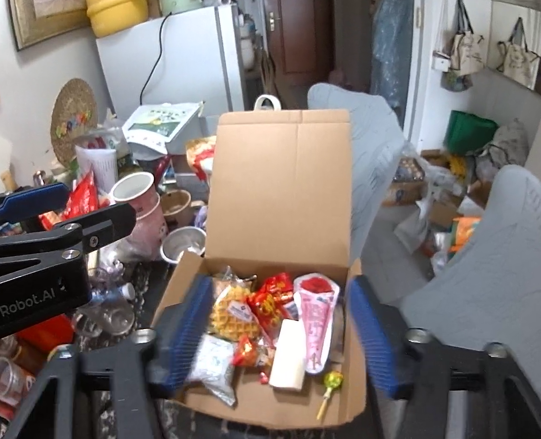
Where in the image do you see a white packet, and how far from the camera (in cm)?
(211, 369), 34.9 cm

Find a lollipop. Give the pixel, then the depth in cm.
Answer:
(331, 385), 33.8 cm

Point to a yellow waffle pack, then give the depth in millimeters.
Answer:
(234, 311), 403 millimeters

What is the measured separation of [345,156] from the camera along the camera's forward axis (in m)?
0.423

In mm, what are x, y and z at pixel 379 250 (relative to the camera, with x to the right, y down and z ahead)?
(587, 171, 1455)

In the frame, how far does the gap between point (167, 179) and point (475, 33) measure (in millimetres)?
2013

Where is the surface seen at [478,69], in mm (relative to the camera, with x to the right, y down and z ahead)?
(1385, -983, 1322)

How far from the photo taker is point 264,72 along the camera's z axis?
1130 millimetres

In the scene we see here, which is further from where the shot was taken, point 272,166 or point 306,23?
point 306,23

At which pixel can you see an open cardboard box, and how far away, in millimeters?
(269,413), 334 millimeters

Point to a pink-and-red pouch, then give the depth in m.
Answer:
[317, 316], 0.383 m

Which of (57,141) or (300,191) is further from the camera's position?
(57,141)

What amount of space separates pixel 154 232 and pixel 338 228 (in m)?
0.332

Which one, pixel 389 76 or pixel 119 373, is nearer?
pixel 119 373

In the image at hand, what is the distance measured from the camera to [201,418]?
0.332m

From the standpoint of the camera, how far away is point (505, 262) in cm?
40.1

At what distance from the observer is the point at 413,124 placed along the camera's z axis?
1.693m

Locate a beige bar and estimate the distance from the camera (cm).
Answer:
(289, 355), 35.3 cm

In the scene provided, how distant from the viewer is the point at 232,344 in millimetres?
385

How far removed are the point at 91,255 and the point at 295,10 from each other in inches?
143.08

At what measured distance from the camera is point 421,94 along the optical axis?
5.016 feet

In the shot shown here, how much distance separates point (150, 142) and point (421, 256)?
1.378 m

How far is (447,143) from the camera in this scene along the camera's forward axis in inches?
69.64
